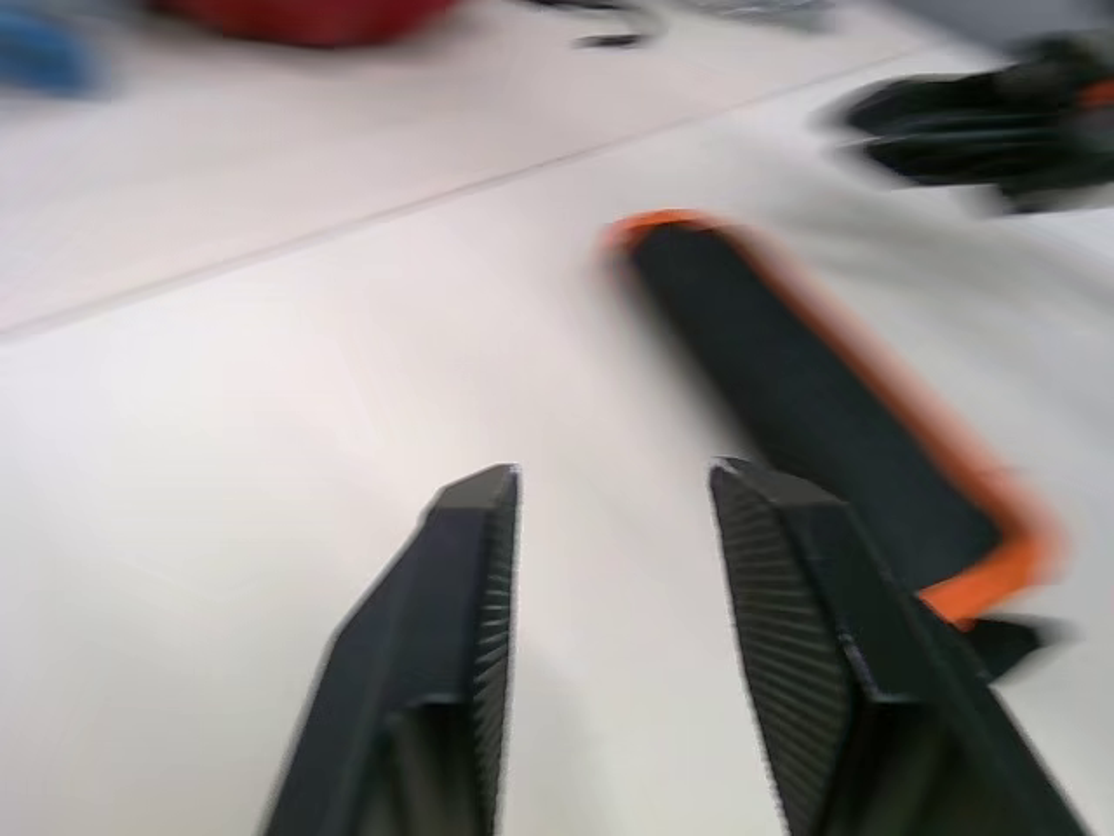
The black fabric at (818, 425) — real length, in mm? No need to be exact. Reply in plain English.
147 millimetres end to end.
